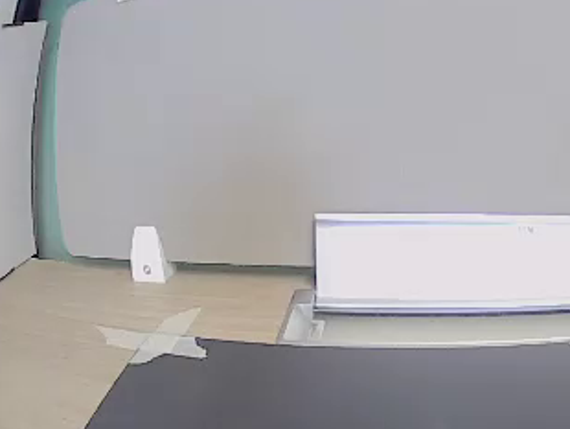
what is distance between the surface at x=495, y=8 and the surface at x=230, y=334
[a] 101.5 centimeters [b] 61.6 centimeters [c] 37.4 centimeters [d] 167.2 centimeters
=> [c]
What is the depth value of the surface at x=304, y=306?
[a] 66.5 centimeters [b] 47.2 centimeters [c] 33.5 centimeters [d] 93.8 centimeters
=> [b]
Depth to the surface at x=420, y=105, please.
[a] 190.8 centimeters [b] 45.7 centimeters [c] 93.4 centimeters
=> [b]
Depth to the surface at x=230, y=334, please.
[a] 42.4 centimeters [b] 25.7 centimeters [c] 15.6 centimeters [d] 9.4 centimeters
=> [a]
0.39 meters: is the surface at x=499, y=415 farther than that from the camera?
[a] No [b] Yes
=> [a]
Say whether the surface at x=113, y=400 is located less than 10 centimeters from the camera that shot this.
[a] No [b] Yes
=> [a]
